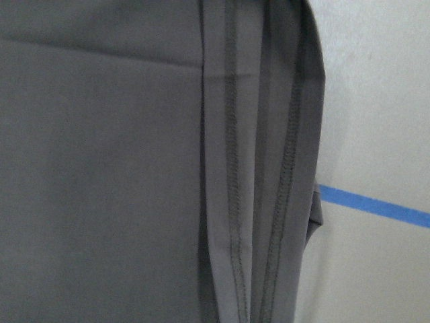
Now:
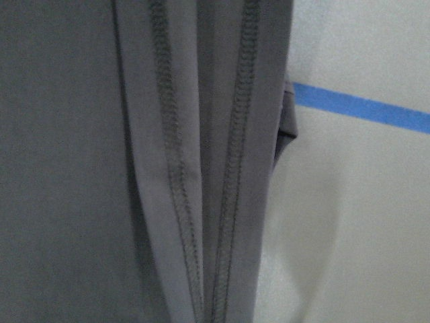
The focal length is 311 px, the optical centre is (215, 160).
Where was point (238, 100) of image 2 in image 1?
[280, 196]
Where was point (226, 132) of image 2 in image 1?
[271, 218]
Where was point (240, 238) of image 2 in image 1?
[278, 300]
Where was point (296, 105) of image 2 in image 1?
[322, 201]
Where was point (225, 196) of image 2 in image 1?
[268, 265]
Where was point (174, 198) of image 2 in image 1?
[233, 265]
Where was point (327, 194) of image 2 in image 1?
[346, 269]
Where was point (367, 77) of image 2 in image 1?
[374, 183]
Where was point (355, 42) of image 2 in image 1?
[363, 158]
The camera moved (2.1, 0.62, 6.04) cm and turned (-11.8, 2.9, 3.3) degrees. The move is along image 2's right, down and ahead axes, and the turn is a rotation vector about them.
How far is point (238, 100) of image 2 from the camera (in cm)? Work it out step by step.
In image 1: (280, 196)
Lens distortion: small
With the camera's turn undone = (280, 196) rotated by (11.8, -2.9, -3.3) degrees = (264, 128)
Shift in y = 128 - 100 = 28 px
Pixels from centre = 128 - 160 = -32 px
Depth = (focal length × move down - pixels from centre × move ahead) / shift = (311 × 0.62 - (-32) × 6.04) / 28 = (192.82 - (-193.28)) / 28 = 386.1 / 28 = 13.8 cm
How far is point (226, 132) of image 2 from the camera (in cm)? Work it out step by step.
In image 1: (271, 218)
Lens distortion: small
With the camera's turn undone = (271, 218) rotated by (11.8, -2.9, -3.3) degrees = (255, 150)
Shift in x = 255 - 226 = 29 px
Pixels from centre = 255 - 215 = 40 px
Depth = (focal length × move right - pixels from centre × move ahead) / shift = (311 × 2.1 - 40 × 6.04) / 29 = (653.1 - 241.6) / 29 = 411.5 / 29 = 14.2 cm
